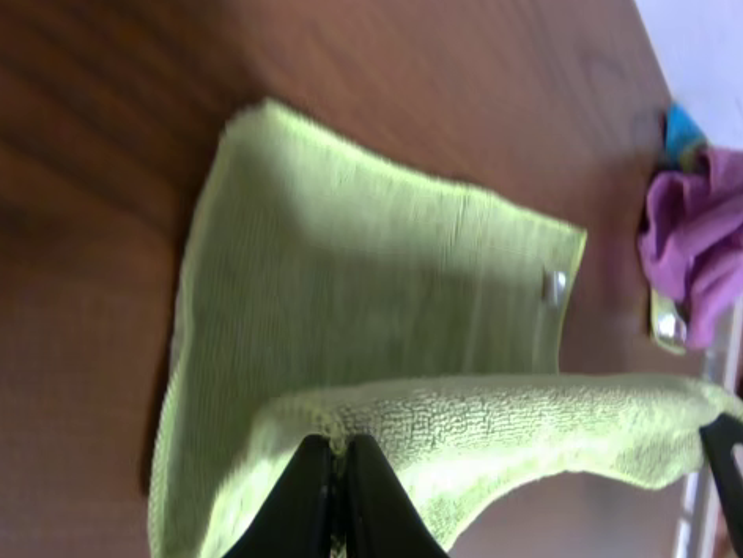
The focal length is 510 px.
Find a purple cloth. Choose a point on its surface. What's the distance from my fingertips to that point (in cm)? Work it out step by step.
Where the fingertips would meet: pixel (329, 459), depth ≈ 9.5 cm
Purple cloth: pixel (706, 238), depth ≈ 48.4 cm
Forward = object depth − fingertip depth = 48.4 − 9.5 = 38.9 cm
Right of the fingertips ≈ 35.7 cm
Down from the fingertips ≈ -7.2 cm
Distance = √(forward² + right² + down²) = √(38.9² + 35.7² + (-7.2)²) = 53.3 cm
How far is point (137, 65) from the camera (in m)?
0.145
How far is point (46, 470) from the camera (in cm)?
13.8
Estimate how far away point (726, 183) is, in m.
0.486
